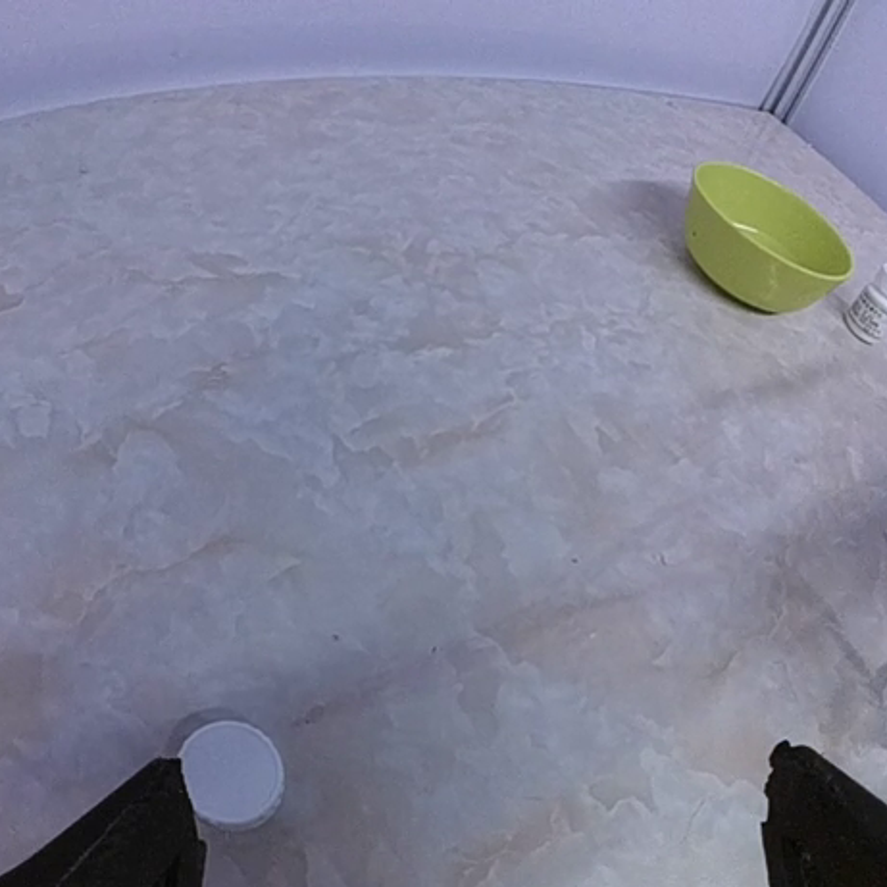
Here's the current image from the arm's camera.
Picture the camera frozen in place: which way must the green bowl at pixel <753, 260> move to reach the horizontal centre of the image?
left
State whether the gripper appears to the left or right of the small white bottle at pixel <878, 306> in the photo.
left
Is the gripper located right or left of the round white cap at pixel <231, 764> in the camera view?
right
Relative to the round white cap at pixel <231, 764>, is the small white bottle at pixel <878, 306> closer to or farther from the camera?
farther
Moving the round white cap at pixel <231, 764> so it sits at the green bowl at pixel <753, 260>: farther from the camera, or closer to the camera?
farther
